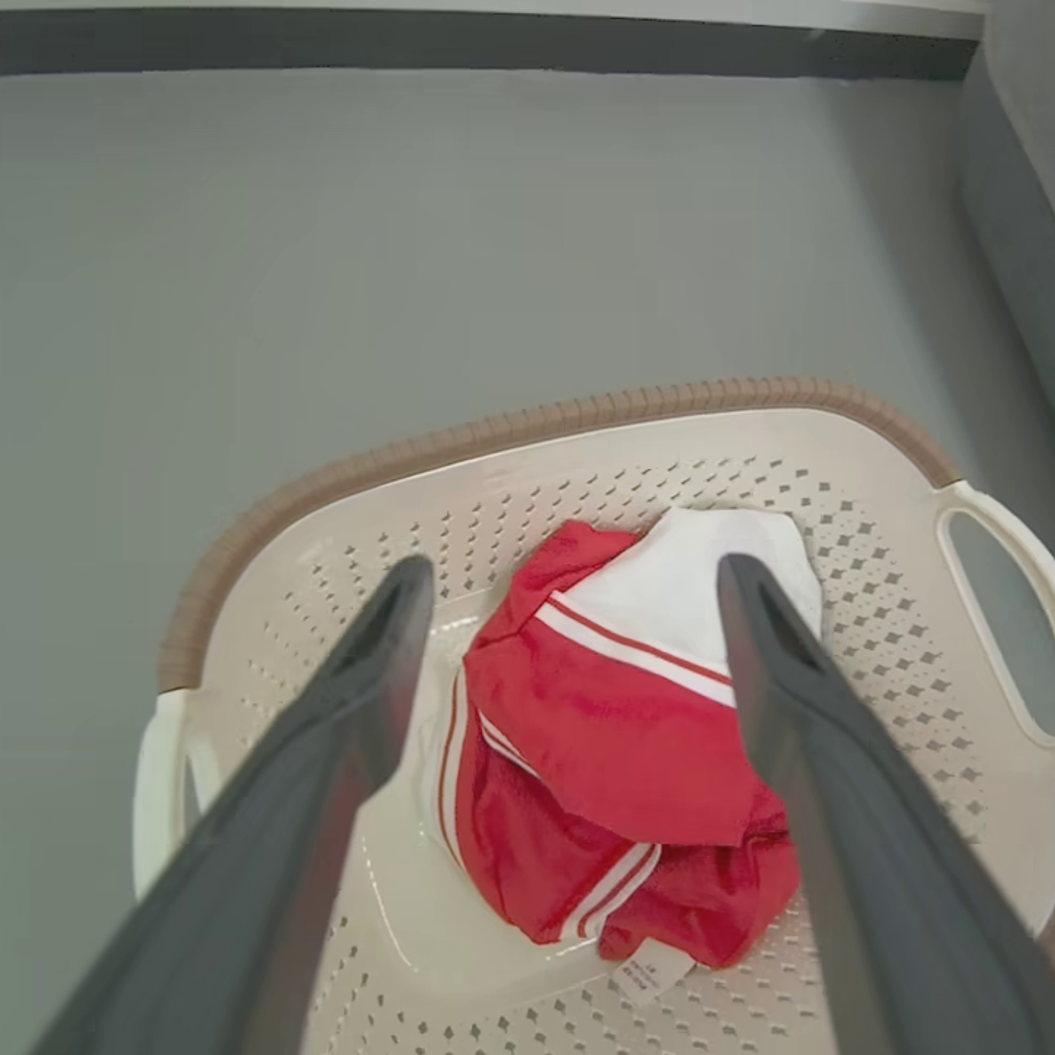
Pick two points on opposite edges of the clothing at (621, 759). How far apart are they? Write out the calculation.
Actual size ≈ 18.9 cm
Endpoints: (605, 955), (640, 539)
Size in pixels = √((640 − 605)² + (955 − 539)²) = 417 px
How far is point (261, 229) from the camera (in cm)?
40.0
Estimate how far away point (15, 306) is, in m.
0.352
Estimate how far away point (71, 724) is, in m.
0.311
